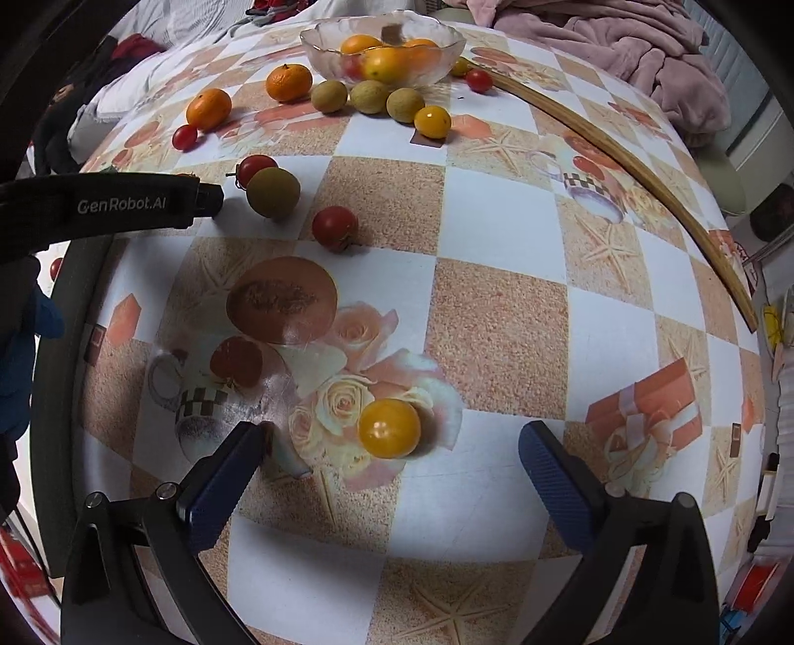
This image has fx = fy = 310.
Measured along the camera's axes, the move that sends the red tomato near (335, 227) to where the yellow fruit near (390, 428) is comes to 2 centimetres right, 7 centimetres down and 2 centimetres back.
Pushing the yellow fruit near (390, 428) to the yellow-green fruit near (406, 101) moves it, in depth from the camera, farther
In image terms, the vertical direction the yellow-green fruit near (406, 101) must move to reach the yellow fruit near (390, 428) is down.
